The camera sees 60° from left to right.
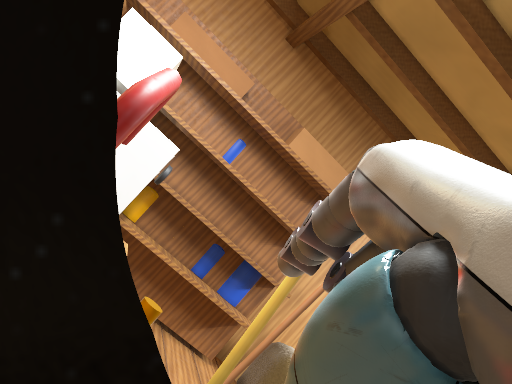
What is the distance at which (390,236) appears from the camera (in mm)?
121

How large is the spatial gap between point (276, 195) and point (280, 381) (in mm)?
1461

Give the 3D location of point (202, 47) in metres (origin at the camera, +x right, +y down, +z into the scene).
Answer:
(-0.383, -1.033, 3.145)

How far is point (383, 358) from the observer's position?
0.090 metres

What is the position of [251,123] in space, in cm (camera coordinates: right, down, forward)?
(-3.4, -52.1, 334.5)

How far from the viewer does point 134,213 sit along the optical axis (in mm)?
3236

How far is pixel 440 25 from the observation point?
2.792 metres

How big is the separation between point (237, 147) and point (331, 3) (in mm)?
1220

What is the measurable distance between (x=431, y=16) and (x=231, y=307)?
8.096ft

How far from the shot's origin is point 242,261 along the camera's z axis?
350.8 centimetres

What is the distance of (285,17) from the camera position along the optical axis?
3810 millimetres

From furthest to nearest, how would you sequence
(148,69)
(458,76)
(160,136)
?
1. (458,76)
2. (148,69)
3. (160,136)

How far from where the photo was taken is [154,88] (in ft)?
1.634

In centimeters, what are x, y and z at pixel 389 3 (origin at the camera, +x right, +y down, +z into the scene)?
(90.0, -127.1, 296.6)

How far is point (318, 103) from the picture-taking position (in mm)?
4095

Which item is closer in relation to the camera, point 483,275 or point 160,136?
point 483,275

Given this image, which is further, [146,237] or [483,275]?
[146,237]

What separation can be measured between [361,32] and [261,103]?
0.894 meters

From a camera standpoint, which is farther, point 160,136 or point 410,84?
point 410,84

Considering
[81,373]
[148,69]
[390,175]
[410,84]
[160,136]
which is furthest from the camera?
[410,84]

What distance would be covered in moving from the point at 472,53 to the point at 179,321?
110.00 inches

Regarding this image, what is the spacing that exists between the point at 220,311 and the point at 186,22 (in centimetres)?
219.1

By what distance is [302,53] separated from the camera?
157.96 inches
